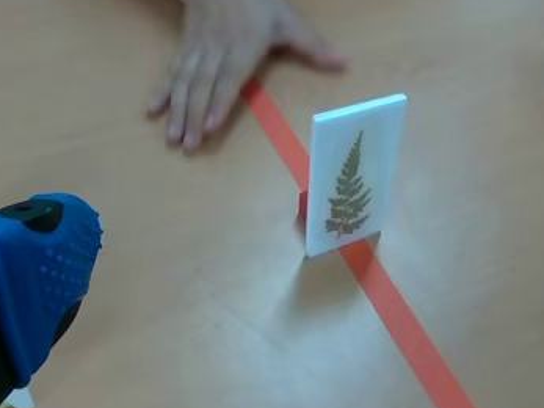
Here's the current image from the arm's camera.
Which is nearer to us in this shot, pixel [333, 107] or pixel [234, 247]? pixel [234, 247]
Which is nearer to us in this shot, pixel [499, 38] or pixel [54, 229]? pixel [54, 229]
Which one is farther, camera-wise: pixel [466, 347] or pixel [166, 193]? pixel [166, 193]
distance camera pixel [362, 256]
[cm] 39.1 centimeters
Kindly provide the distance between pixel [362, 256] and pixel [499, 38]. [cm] 26.1 centimeters
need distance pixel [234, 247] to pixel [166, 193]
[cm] 6.2 centimeters
